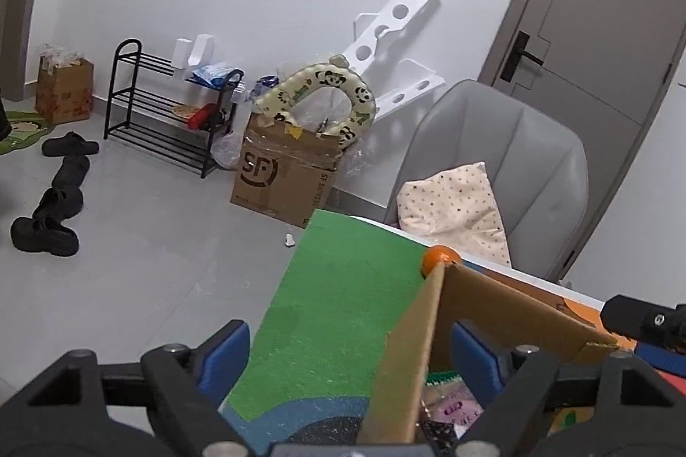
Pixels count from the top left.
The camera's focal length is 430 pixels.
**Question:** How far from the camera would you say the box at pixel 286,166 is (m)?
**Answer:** 1.684 m

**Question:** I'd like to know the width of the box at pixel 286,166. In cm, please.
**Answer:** 38.7 cm

